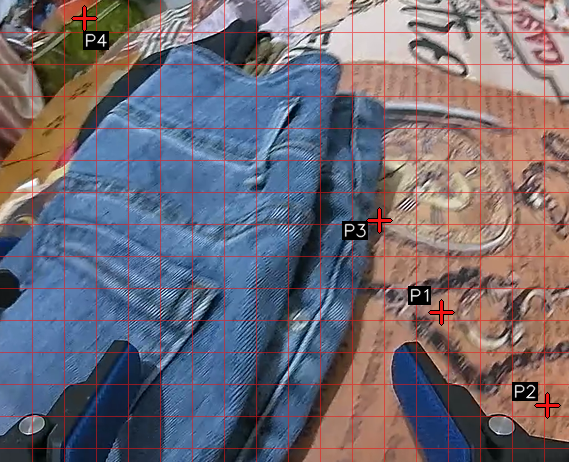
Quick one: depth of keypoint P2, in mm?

132 mm.

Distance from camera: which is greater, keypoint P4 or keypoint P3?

Keypoint P4.

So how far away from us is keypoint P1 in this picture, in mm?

157 mm.

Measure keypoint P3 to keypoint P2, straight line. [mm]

132 mm.

